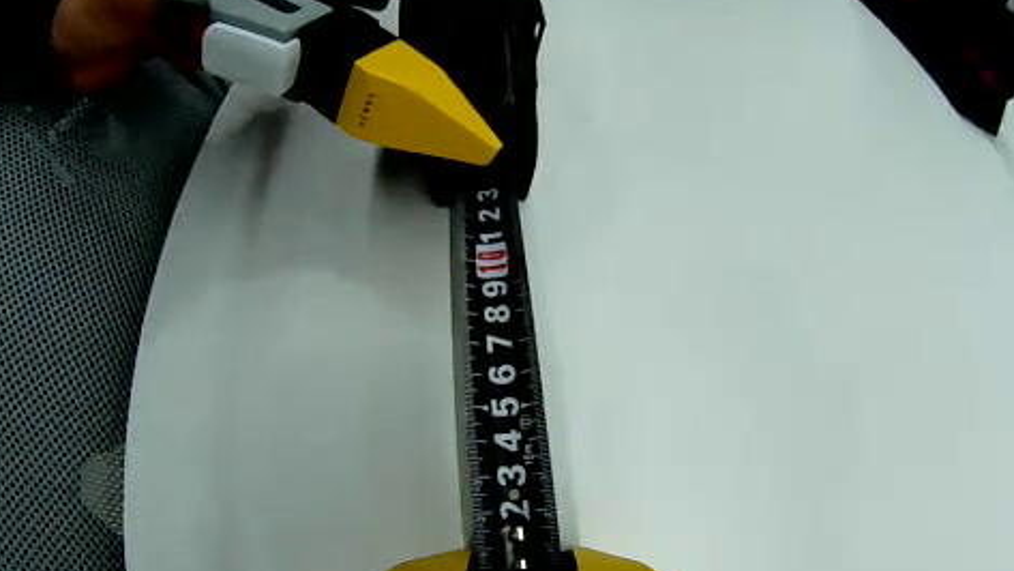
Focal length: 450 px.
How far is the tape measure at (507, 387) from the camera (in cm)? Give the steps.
Physical size: about 2.2 cm
Endpoints: (461, 393), (540, 384)
Apparent size = sqrt((540 - 461)^2 + (393 - 384)^2) = 80 px
Distance = focal length * physical size / apparent size = 450 * 2.2 / 80 = 12.4 cm
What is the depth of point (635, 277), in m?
0.163
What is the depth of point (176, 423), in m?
0.144
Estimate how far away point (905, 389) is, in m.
0.142
